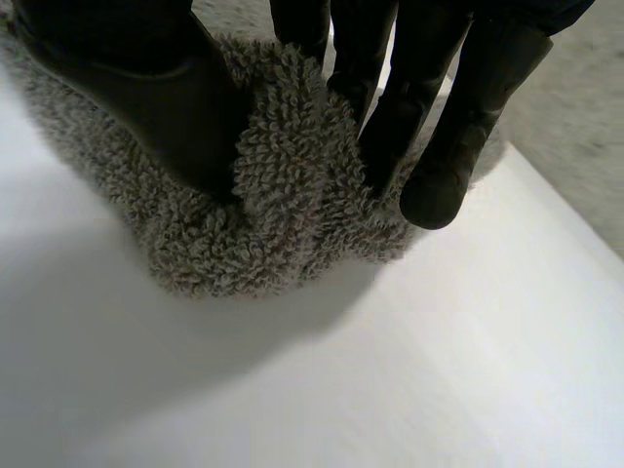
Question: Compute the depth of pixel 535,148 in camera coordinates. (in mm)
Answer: 590 millimetres.

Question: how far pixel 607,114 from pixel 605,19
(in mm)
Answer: 125 millimetres.

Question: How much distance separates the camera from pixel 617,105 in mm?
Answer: 520 millimetres.

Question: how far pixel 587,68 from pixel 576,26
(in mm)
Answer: 60 millimetres.

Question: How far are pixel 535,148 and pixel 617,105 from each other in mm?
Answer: 109 millimetres.

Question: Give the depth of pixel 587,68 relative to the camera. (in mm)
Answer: 533 millimetres.

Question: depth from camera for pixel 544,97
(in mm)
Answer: 570 millimetres.

